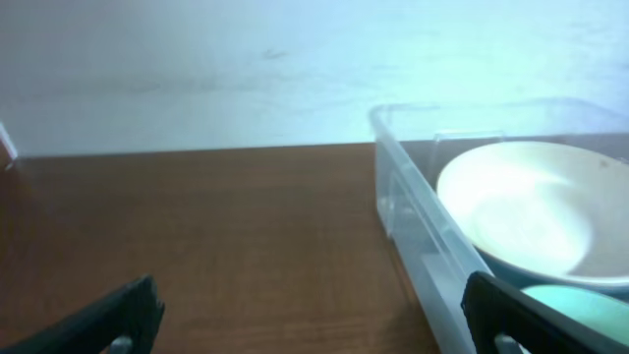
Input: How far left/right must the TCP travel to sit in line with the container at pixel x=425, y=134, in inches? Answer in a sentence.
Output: Compared with the fingertips, the container at pixel x=425, y=134 sits off to the side by 5.8 in to the right.
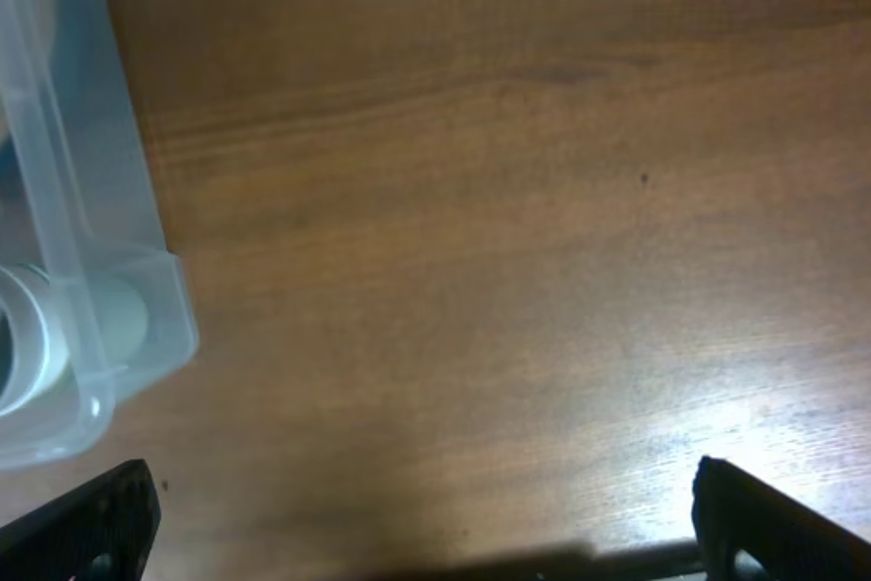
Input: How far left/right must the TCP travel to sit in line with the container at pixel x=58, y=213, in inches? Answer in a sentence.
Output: Compared with the fingertips, the container at pixel x=58, y=213 sits off to the side by 5.9 in to the left.
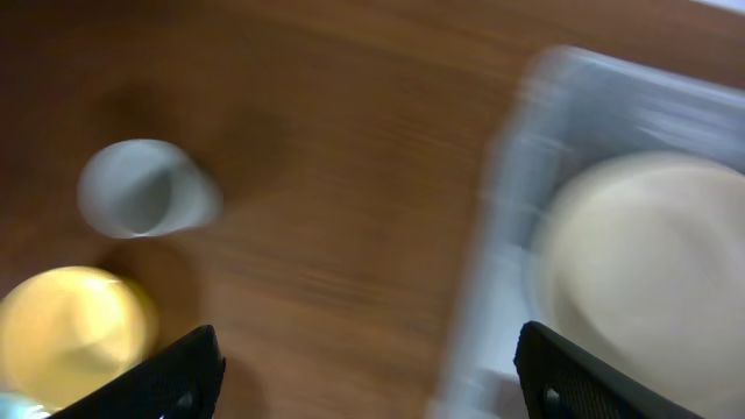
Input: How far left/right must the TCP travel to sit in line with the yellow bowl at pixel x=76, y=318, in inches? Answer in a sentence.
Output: Compared with the fingertips, the yellow bowl at pixel x=76, y=318 sits off to the side by 11.5 in to the left.
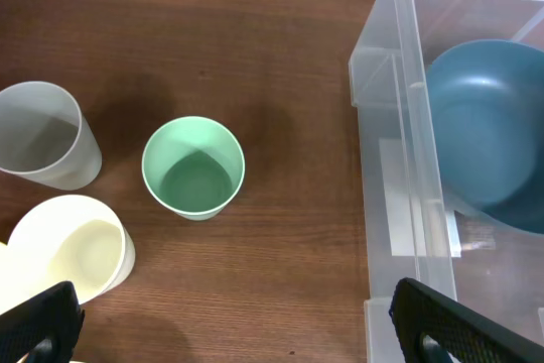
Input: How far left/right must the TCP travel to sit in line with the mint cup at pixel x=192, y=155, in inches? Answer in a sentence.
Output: Compared with the fingertips, the mint cup at pixel x=192, y=155 sits off to the side by 1.8 in to the left.
